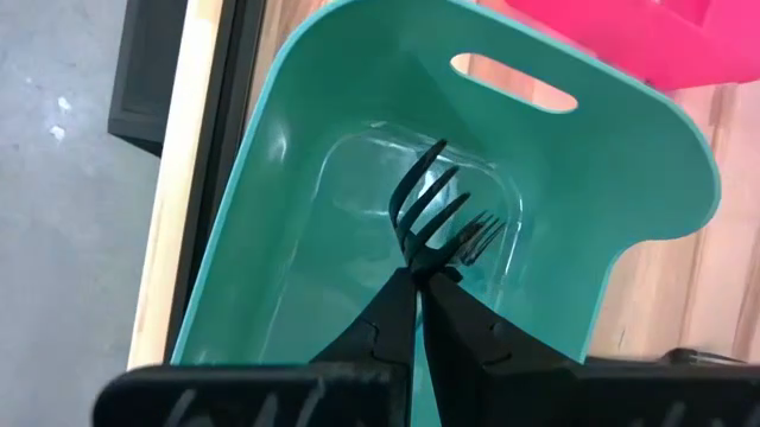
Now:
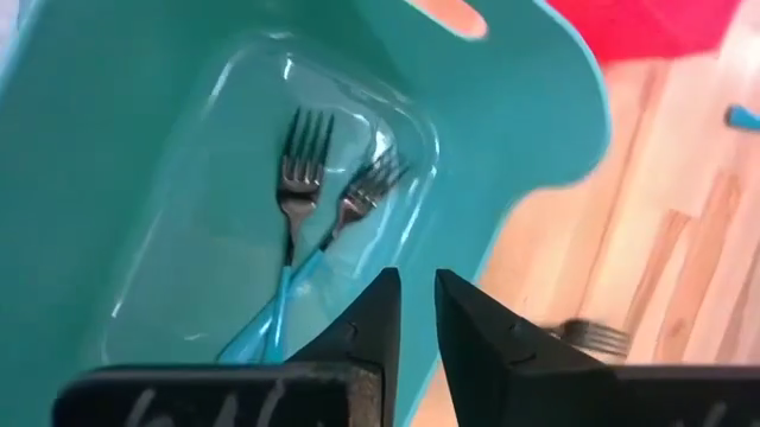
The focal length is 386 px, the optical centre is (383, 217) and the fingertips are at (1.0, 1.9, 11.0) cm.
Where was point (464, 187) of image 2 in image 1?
[558, 241]
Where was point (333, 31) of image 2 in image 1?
[425, 113]
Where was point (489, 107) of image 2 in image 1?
[581, 169]
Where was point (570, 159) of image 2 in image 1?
[677, 213]
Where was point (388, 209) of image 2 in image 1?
[485, 262]
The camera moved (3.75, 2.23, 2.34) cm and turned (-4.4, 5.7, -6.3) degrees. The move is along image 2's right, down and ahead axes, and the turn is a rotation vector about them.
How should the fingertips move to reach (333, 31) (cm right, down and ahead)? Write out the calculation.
Match in image 1: (425, 113)
Lens distortion: small
Without the rotation = (425, 113) rotated by (4.4, -5.7, 6.3) degrees = (400, 85)
Shift in x = 400 − 333 = 67 px
Pixels from centre = 400 − 383 = 17 px
Depth = (focal length × move right − pixels from centre × move ahead) ÷ shift = (386 × 3.75 − 17 × 2.34) ÷ 67 = (1447.5 − 39.78) ÷ 67 = 1407.72 ÷ 67 = 21.0 cm
Right of the camera = (x − centre x) × depth ÷ focal length = (333 − 383) × 21.0 ÷ 386 = -2.7 cm
Down from the camera = (y − centre y) × depth ÷ focal length = (31 − 217) × 21.0 ÷ 386 = -10.1 cm
From the fingertips = (right, down, depth) − fingertips = (-2.7, -10.1, 21.0) − (1.0, 1.9, 11.0) = (-3.7, -12.0, 10.0) cm
Between the fingers? no
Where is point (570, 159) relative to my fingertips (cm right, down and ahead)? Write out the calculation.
Match in image 1: (677, 213)
Lens distortion: small
Without the rotation = (677, 213) rotated by (4.4, -5.7, 6.3) degrees = (621, 213)
Shift in y = 213 − 159 = 54 px
Pixels from centre = 213 − 217 = -4 px
Depth = (focal length × move down − pixels from centre × move ahead) ÷ shift = (386 × 2.23 − (-4) × 2.34) ÷ 54 = (860.78 − (-9.36)) ÷ 54 = 870.14 ÷ 54 = 16.1 cm
Right of the camera = (x − centre x) × depth ÷ focal length = (570 − 383) × 16.1 ÷ 386 = 7.8 cm
Down from the camera = (y − centre y) × depth ÷ focal length = (159 − 217) × 16.1 ÷ 386 = -2.4 cm
From the fingertips = (right, down, depth) − fingertips = (7.8, -2.4, 16.1) − (1.0, 1.9, 11.0) = (6.8, -4.3, 5.1) cm
Between the fingers? no
